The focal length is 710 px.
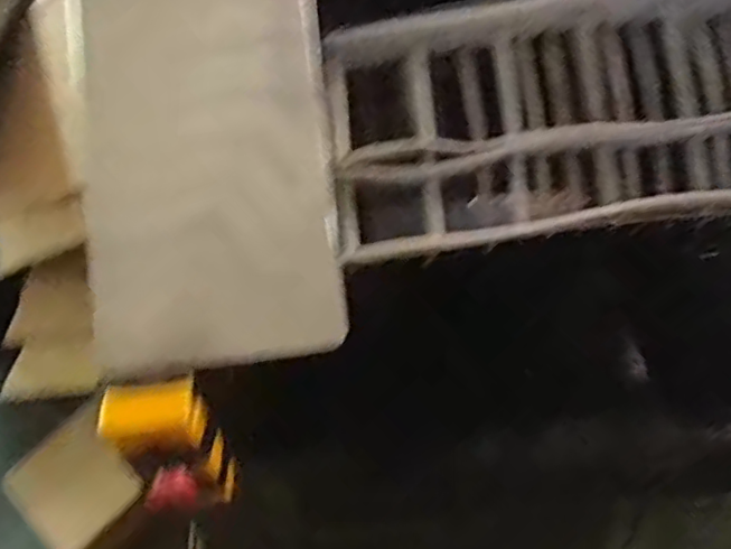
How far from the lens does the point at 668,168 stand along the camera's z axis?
0.67m

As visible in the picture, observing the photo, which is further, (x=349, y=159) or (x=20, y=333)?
(x=20, y=333)

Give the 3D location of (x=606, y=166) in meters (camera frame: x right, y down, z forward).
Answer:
(0.227, -0.102, 0.668)

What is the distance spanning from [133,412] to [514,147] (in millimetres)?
406

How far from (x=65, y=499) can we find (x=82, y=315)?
37.4 cm

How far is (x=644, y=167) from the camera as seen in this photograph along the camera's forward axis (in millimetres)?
681

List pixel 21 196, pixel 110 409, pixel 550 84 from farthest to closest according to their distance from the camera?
pixel 21 196
pixel 550 84
pixel 110 409

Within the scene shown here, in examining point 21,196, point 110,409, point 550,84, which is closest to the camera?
point 110,409

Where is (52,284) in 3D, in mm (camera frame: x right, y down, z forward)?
(-649, 20, 1463)

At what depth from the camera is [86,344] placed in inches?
58.60

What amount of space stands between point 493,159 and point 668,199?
0.16 m

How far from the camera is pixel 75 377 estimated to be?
1.47 meters

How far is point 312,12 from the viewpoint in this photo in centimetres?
61.2

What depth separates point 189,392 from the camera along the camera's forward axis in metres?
0.56

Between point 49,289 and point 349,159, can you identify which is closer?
point 349,159

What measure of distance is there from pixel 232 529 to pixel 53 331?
2.710ft

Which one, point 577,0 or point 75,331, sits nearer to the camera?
point 577,0

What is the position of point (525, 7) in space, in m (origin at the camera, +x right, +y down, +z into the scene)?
(0.153, -0.255, 0.676)

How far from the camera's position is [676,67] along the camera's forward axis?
26.86 inches

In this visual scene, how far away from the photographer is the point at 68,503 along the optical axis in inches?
56.61

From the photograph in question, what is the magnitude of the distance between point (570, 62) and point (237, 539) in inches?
25.21

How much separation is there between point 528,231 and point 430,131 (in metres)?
0.13

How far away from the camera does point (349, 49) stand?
674 millimetres
